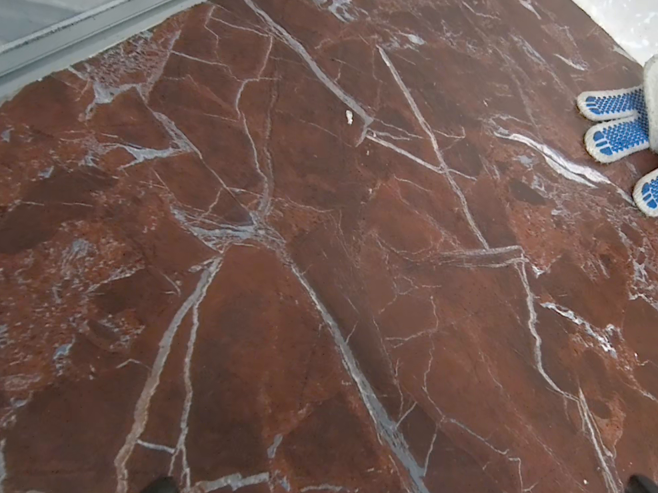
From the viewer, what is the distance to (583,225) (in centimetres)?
27.6

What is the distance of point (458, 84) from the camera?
11.70 inches

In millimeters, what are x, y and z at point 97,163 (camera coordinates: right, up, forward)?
(-96, 33, 210)

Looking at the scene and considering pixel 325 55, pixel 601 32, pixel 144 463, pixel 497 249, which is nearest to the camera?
pixel 144 463

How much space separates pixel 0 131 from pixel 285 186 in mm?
114

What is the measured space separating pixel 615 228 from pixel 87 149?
31.0 centimetres

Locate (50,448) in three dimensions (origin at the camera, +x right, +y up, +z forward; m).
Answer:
(-0.090, -0.063, 0.165)

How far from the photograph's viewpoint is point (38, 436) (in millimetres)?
166

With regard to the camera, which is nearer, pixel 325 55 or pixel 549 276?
pixel 549 276

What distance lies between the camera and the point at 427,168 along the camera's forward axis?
0.26m

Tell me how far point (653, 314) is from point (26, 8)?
0.40m

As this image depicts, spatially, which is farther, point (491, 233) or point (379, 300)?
point (491, 233)

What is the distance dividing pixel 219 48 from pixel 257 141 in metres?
0.06

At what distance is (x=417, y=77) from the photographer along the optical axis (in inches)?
11.35

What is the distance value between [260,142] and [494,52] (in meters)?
0.20

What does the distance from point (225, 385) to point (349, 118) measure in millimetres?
149

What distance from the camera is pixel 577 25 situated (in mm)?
376

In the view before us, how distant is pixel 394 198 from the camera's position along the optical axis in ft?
0.80

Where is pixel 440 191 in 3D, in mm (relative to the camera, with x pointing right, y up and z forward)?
(66, 30, 255)

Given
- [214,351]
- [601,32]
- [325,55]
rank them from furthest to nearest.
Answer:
[601,32] > [325,55] > [214,351]

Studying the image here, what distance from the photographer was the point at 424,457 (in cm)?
19.2

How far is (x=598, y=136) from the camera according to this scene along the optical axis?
0.31 m

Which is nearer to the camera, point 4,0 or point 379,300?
point 379,300
